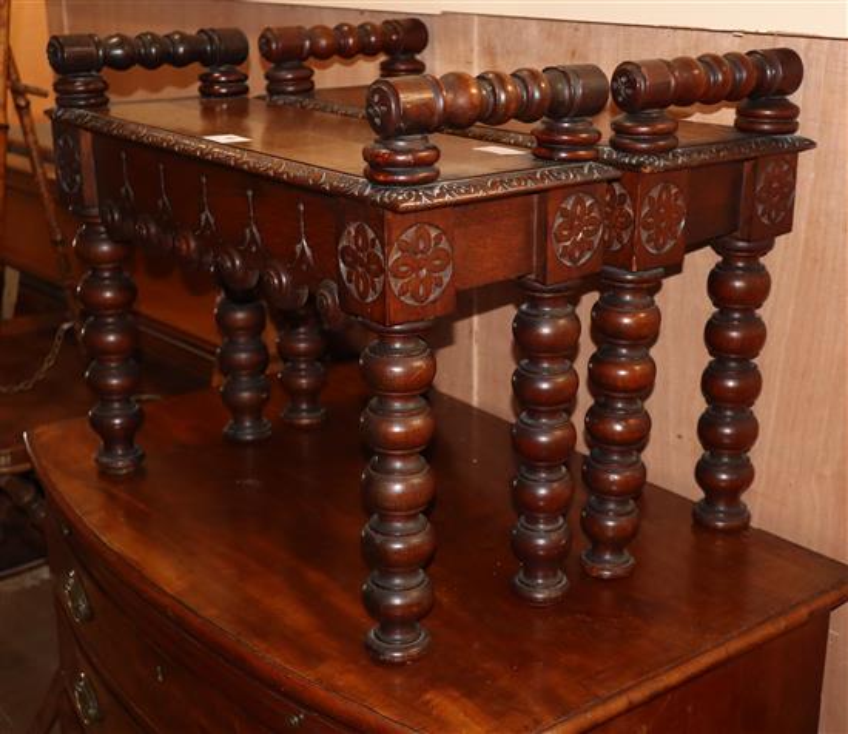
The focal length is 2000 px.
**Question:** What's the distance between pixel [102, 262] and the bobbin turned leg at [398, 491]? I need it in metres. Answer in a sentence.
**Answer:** It's about 0.63 m.

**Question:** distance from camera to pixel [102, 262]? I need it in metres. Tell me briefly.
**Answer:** Depth: 2.33 m.

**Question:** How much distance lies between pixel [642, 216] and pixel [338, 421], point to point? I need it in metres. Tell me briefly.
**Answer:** roughly 0.78 m

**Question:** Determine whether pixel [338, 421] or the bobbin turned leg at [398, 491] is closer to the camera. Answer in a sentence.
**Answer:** It looks like the bobbin turned leg at [398, 491] is nearer.

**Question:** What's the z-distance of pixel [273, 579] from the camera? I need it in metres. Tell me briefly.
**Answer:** About 2.14 m.

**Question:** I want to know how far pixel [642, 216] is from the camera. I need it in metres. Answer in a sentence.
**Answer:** It's about 1.93 m away.

